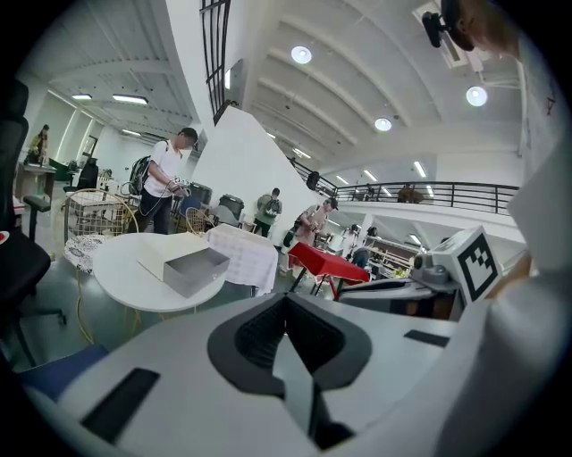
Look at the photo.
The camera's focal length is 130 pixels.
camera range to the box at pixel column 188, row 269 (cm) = 34
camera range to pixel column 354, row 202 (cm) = 521
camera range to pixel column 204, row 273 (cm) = 36
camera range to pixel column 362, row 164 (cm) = 541
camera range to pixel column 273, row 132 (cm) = 644
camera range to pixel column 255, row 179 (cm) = 372
